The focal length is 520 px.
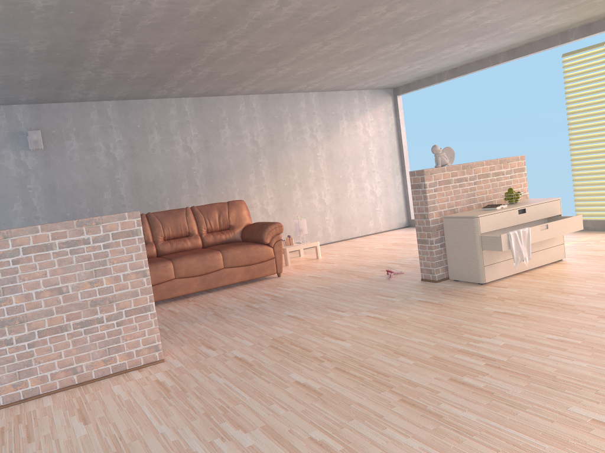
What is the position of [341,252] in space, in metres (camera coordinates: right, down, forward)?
(0.55, 0.38, 7.49)

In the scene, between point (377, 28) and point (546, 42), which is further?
point (546, 42)

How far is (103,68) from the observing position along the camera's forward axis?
5220 millimetres

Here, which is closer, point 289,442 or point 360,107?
point 289,442

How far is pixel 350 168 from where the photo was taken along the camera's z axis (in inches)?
346

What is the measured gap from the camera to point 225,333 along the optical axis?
412cm

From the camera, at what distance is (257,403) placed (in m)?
2.73

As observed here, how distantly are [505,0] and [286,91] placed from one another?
3.90 m

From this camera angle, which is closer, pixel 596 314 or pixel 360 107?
pixel 596 314

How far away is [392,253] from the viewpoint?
6.85m

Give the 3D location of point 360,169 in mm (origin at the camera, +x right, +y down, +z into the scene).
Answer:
(978, -968, 8894)

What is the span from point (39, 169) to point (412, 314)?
4997mm

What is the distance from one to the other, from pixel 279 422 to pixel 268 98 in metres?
6.27

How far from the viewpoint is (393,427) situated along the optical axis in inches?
90.1

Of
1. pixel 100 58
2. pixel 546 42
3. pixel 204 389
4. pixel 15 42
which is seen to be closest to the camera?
pixel 204 389

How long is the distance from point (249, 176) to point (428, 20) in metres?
3.68

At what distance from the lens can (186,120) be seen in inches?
291

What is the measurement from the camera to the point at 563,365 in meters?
2.69

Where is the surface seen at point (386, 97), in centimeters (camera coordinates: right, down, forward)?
(146, -226, 915)

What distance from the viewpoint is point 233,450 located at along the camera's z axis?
2270mm

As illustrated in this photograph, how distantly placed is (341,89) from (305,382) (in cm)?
642

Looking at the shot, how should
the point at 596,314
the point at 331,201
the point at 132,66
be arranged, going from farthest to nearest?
the point at 331,201 > the point at 132,66 > the point at 596,314

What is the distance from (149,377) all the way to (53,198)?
410 centimetres
